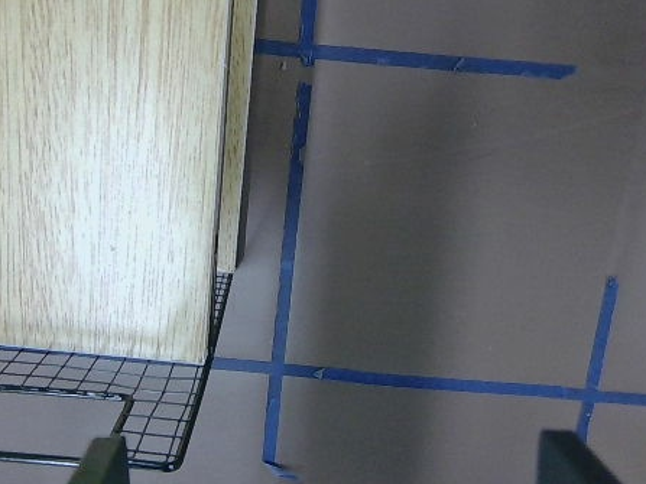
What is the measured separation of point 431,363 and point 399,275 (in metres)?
0.080

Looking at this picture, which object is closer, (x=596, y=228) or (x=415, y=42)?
(x=415, y=42)

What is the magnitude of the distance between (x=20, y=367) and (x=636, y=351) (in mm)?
485

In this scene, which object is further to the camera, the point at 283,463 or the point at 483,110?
the point at 283,463

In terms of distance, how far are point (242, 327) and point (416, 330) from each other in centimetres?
13.6

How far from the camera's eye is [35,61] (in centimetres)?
32.1

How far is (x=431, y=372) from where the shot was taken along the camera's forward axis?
0.547m

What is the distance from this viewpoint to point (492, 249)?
0.512 metres

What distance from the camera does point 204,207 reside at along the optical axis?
395 mm

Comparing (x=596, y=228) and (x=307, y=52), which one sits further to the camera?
(x=596, y=228)

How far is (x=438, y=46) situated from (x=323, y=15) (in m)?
0.081

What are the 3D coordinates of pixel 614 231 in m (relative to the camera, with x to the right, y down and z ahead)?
(0.214, -0.008, 0.511)

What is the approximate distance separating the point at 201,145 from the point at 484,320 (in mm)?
272

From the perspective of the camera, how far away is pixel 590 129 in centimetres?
48.1

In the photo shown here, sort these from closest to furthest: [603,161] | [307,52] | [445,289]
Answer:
[307,52]
[603,161]
[445,289]

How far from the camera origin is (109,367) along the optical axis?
53.4 cm

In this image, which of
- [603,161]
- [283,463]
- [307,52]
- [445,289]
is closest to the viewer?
[307,52]

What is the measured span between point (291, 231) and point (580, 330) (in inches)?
9.33

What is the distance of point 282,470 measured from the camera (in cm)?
56.9

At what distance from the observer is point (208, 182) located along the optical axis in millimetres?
391

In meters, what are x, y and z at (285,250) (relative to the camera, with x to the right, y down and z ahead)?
(-0.028, 0.006, 0.508)

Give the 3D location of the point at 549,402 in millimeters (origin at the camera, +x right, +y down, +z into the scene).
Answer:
(180, 128, 559)

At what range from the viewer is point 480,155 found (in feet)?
1.595
